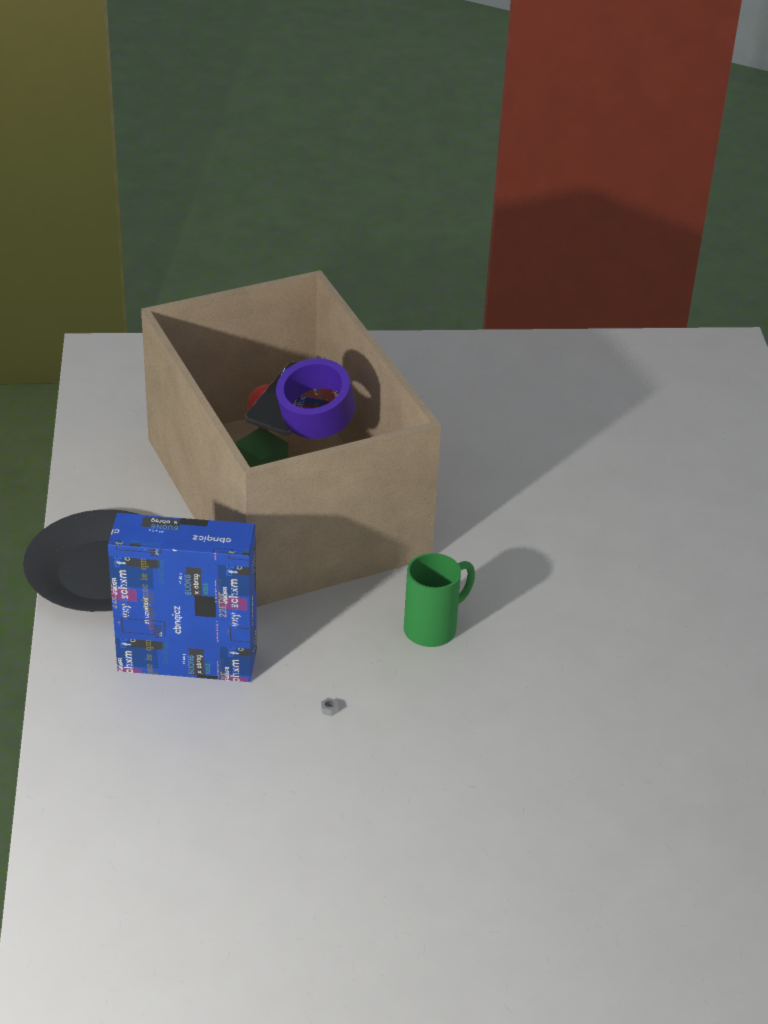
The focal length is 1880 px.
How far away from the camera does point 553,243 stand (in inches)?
142.50

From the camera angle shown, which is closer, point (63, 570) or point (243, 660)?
point (243, 660)

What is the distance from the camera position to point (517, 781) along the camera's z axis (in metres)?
2.18

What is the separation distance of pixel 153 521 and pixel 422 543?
0.41 m

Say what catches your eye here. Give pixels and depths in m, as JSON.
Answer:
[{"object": "nut", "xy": [329, 703], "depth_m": 2.255}, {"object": "mug", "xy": [434, 598], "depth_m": 2.291}]

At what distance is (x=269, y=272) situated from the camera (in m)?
4.65

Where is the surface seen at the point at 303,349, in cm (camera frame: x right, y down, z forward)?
(-11.4, -22.9, 265.3)

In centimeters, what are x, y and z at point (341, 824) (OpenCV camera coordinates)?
(-4.8, 35.2, 211.7)

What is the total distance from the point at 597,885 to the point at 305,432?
0.70 meters

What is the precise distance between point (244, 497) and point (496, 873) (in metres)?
0.55

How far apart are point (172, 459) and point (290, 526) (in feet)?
0.96

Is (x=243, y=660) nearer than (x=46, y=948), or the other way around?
(x=46, y=948)

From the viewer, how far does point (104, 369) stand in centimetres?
277.0

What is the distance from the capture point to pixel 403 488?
2.37 metres

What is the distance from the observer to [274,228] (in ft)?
15.78

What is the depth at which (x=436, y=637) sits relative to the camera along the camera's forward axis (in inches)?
91.87

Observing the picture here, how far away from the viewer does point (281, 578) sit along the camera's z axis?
2376 mm

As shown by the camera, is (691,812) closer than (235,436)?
Yes
